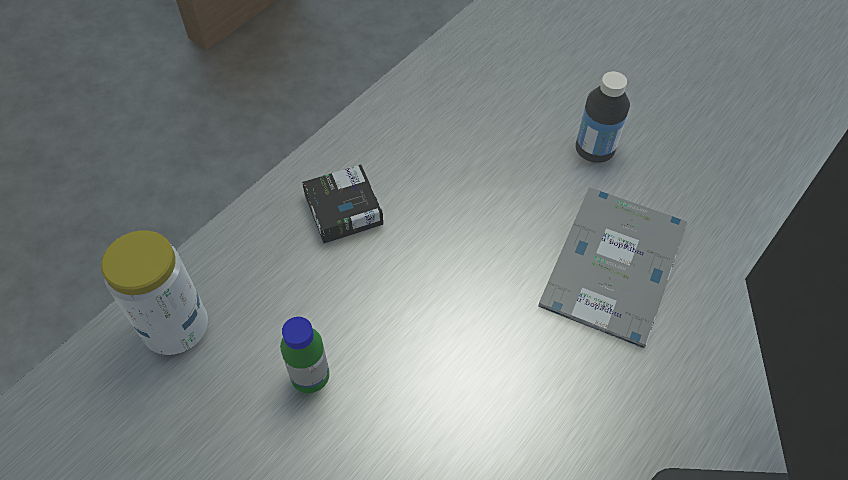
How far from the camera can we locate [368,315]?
889 mm

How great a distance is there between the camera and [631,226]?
0.949 meters

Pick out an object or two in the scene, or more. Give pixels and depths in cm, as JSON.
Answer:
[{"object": "book", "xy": [614, 267], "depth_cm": 91.6}, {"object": "bottle", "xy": [603, 119], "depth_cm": 95.1}]

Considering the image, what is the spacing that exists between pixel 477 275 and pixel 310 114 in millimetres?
1266

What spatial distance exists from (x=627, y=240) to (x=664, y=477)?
0.289 m

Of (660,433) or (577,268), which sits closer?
(660,433)

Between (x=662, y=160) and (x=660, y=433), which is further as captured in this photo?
(x=662, y=160)

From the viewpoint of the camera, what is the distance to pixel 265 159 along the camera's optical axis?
1981 mm

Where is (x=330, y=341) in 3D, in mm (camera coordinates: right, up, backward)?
(-106, -115, -870)

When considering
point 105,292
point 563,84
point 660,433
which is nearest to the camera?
point 660,433

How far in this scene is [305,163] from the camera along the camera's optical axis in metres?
1.015

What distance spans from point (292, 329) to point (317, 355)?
0.041m

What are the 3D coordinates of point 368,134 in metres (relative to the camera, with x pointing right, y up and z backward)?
(-0.076, 0.144, -1.044)

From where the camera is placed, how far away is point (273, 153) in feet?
6.535

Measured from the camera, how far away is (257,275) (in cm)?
91.8

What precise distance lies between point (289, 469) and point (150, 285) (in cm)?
23.5

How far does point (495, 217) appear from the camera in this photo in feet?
3.174

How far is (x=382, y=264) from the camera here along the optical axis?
928 mm
